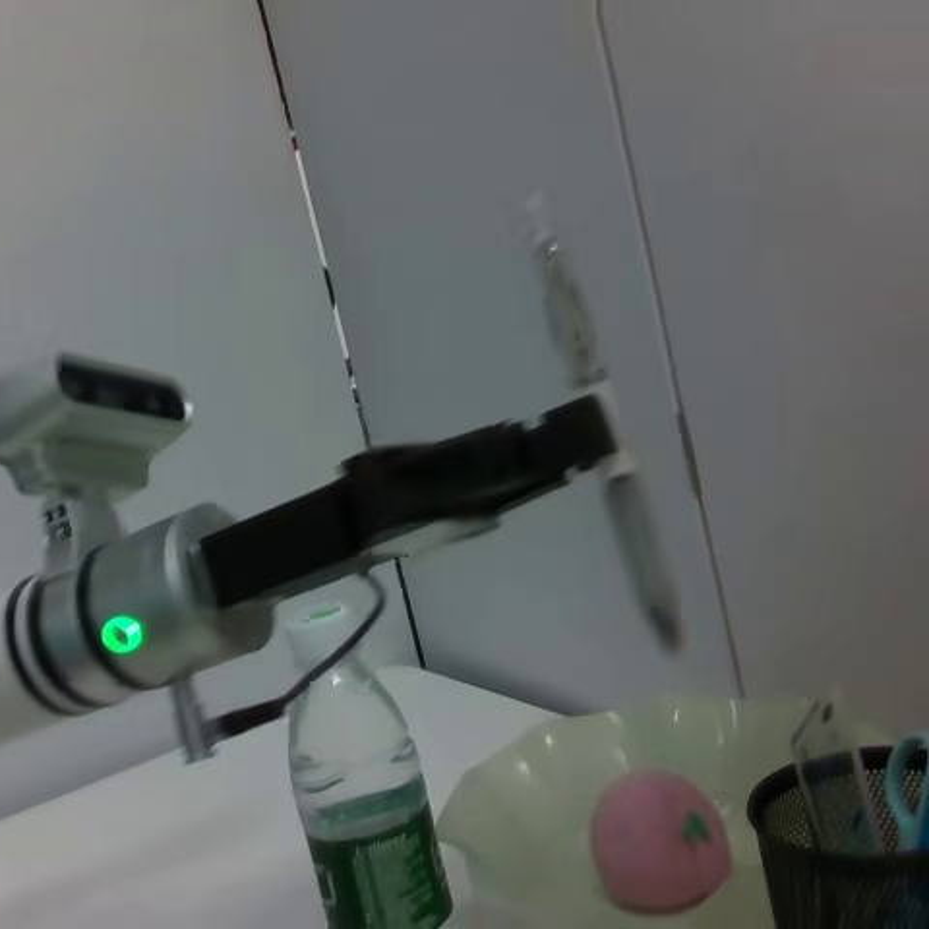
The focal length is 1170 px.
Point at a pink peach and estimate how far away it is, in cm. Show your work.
Location: (653, 842)
Edges: (591, 842), (726, 842)
Size in the image = 726 - 591 = 135 px
Actual size ≈ 6.2 cm
Distance from the camera = focal length · actual size / size in the image = 1170 · 6.2 / 135 = 53.7 cm
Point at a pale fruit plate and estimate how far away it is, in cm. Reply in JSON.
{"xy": [529, 790], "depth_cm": 61.4}
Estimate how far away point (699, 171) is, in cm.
57.5
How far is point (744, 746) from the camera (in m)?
0.613
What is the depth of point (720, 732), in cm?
62.3
